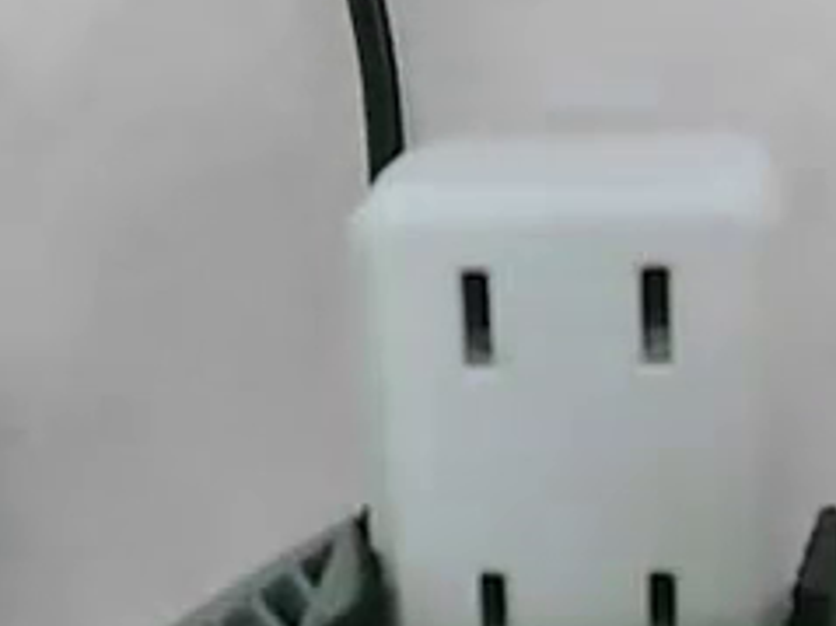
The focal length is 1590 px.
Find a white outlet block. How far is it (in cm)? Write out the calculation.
Pixel: (564, 288)
Edge pixels: (371, 509), (762, 495)
Size in pixels = sqrt((762 - 371)**2 + (509 - 495)**2) = 391 px
Actual size ~ 2.8 cm
Distance from the camera = focal length * actual size / size in pixels = 1590 * 2.8 / 391 = 11.4 cm
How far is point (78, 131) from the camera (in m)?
0.161
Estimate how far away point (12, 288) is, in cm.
16.9
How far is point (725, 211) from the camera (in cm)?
10.5
